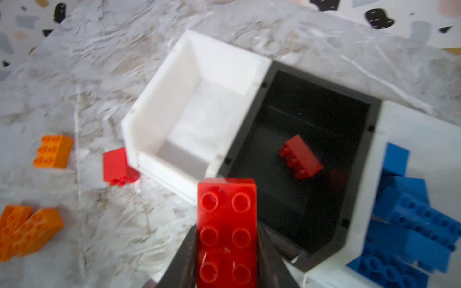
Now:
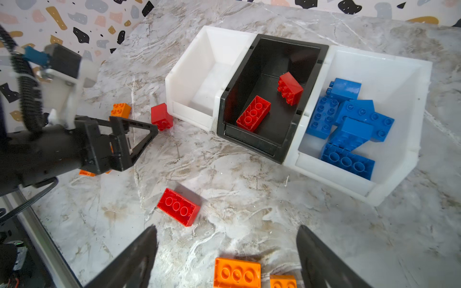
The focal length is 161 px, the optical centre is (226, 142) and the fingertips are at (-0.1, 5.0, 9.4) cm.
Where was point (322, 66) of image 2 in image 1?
[375, 136]
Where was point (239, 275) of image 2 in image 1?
out of view
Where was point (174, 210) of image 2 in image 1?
out of view
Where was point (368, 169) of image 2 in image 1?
[421, 286]
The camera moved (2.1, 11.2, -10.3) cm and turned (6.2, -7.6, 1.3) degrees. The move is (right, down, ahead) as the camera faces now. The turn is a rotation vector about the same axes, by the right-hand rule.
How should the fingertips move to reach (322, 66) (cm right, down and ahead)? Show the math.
Same point in image 1: (375, 136)
Lens distortion: small
Corrected for the turn = (375, 136) rotated by (-6.2, 7.6, -1.3) degrees = (421, 150)
Parallax in x = 421 - 322 = 99 px
Pixels from centre = 421 - 226 = 195 px
Depth = (focal length * move right - pixels from centre * move ahead) / parallax = (161 * 2.1 - 195 * (-10.3)) / 99 = (338.1 - (-2008.5)) / 99 = 2346.6 / 99 = 23.7 cm
Right of the camera ≈ 14.1 cm
Down from the camera ≈ -10.5 cm
Offset = (right, down, depth) - fingertips = (14.1, -10.5, 23.7) - (-0.1, 5.0, 9.4) = (14.2, -15.5, 14.3) cm
Would closing now pinch that exact spot? no
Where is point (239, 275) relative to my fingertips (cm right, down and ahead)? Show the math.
Same point in image 1: out of view, so can't triangulate
Depth by eye ≈ 22.1 cm
Right of the camera ≈ 1.8 cm
Down from the camera ≈ 17.0 cm
Offset = (right, down, depth) - fingertips = (1.8, 17.0, 22.1) - (-0.1, 5.0, 9.4) = (1.9, 12.0, 12.7) cm
Would closing now pinch that exact spot? no
